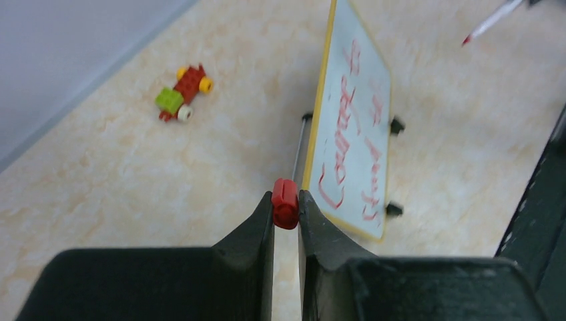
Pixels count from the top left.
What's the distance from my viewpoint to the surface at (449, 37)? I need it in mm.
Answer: 579 mm
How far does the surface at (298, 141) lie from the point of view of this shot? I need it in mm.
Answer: 491 mm
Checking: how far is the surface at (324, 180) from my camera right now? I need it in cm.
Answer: 29.7 cm
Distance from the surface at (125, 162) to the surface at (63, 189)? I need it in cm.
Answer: 9.9 cm
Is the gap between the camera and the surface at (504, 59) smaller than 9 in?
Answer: no
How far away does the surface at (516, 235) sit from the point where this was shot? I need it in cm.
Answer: 44.8 cm
